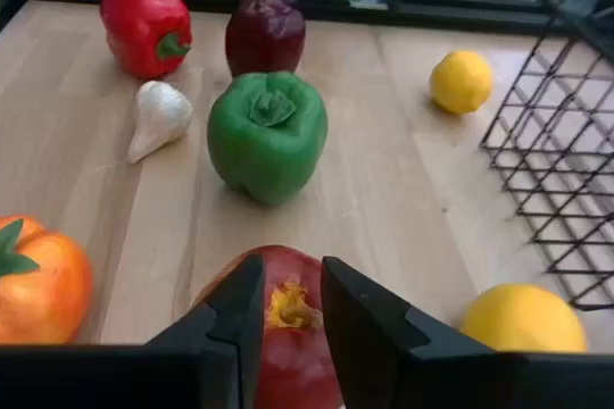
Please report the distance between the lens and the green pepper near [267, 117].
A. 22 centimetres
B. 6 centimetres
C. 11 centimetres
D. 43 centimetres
A.
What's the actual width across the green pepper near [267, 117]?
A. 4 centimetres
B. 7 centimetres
B.
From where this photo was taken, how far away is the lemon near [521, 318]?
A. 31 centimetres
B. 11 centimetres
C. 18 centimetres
C.
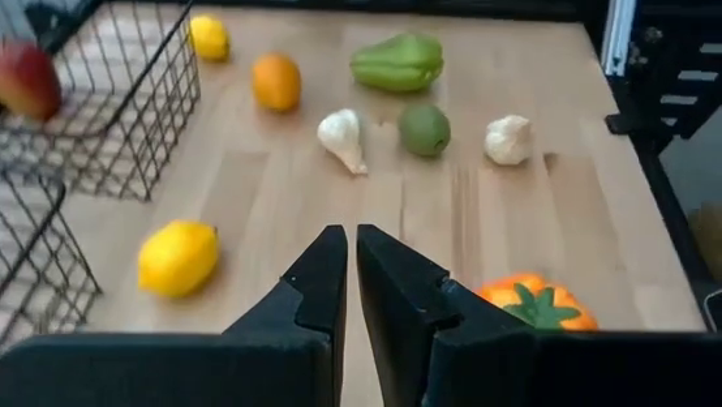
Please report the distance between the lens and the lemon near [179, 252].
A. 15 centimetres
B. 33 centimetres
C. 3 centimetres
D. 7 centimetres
B.
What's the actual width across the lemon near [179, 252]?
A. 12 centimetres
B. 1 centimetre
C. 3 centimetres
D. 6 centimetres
D.
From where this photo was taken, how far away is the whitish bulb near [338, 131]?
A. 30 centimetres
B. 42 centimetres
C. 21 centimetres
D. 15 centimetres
B.
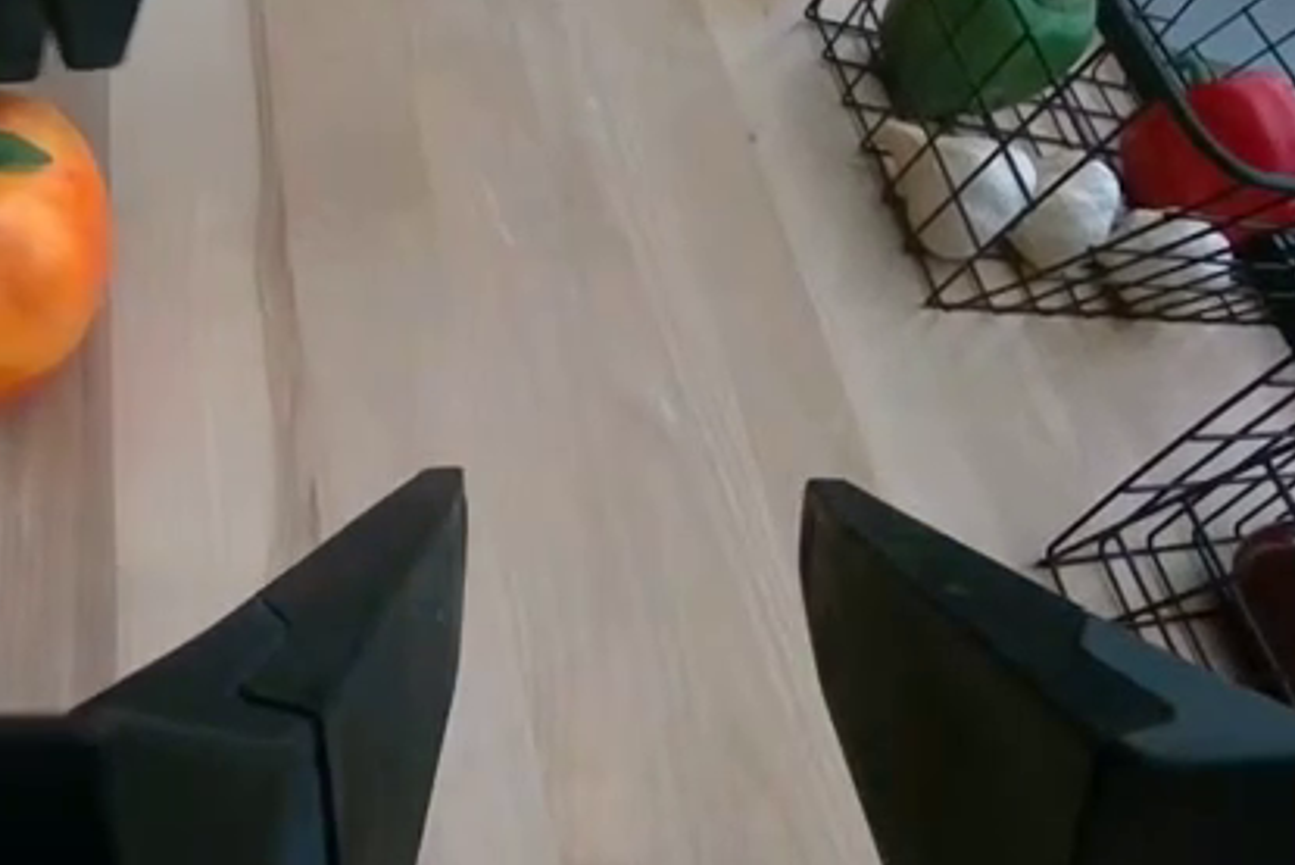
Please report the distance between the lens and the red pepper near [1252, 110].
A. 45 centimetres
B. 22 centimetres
A.
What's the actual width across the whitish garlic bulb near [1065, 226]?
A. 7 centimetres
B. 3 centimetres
B.
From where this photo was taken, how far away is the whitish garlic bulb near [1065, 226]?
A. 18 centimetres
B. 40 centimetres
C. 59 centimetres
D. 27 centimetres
B.
